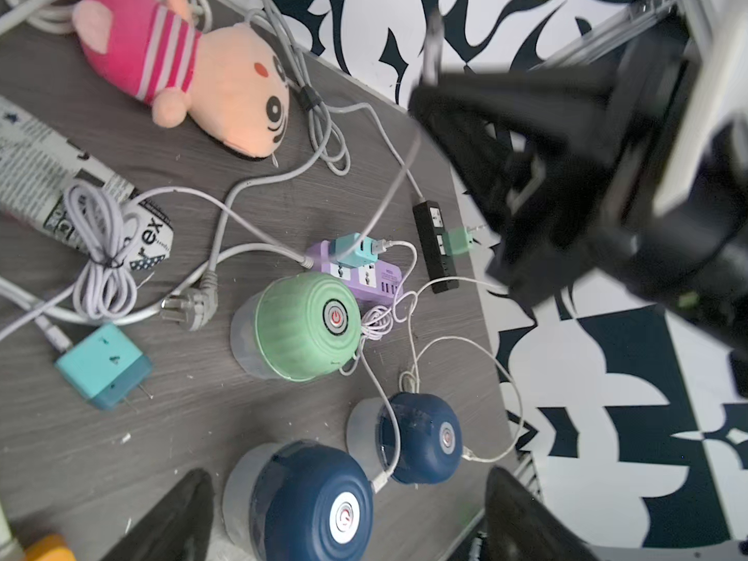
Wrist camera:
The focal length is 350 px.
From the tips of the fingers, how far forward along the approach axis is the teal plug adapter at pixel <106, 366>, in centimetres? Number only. 13.1
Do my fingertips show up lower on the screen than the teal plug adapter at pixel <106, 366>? yes
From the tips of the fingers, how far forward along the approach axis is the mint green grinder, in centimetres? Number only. 16.7
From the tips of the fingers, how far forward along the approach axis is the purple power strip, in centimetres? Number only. 36.5
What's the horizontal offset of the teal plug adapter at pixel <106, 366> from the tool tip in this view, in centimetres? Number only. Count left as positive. +16.3
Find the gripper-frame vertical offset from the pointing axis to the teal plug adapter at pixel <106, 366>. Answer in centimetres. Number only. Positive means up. -6.3
